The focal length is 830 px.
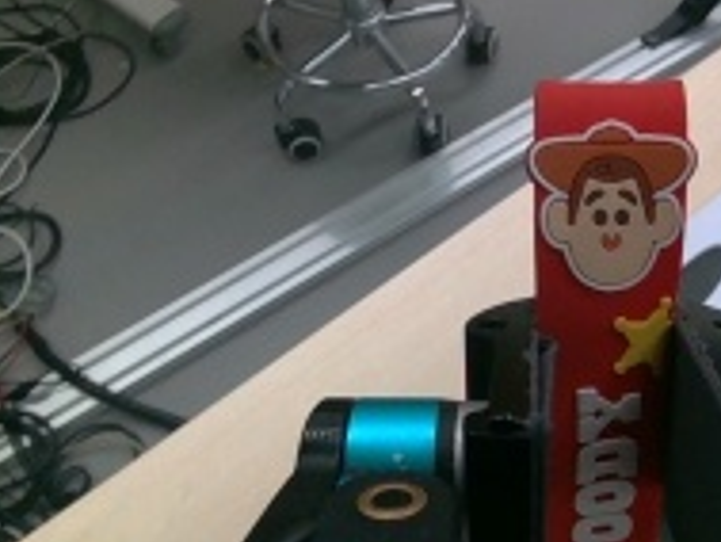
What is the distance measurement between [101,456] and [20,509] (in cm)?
10.4

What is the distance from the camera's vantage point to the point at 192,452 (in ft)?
1.317

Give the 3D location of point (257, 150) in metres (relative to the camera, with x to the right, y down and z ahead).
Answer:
(-0.148, -0.180, 1.323)

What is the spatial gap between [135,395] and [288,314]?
0.711 feet

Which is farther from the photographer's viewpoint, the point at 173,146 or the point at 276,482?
the point at 173,146

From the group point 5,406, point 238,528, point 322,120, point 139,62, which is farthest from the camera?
point 139,62

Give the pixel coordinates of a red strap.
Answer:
(604, 429)

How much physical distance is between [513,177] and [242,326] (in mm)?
449

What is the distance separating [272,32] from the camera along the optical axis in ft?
4.545

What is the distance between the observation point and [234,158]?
4.326 feet

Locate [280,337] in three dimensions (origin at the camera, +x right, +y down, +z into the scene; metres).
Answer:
(-0.102, 0.092, 1.146)

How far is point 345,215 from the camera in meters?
1.237

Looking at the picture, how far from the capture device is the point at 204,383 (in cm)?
112.5

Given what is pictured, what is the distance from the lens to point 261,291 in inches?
46.43

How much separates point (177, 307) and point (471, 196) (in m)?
0.441

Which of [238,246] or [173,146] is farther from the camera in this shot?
[173,146]

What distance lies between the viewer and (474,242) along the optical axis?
44.9 centimetres

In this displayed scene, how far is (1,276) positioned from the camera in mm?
1235
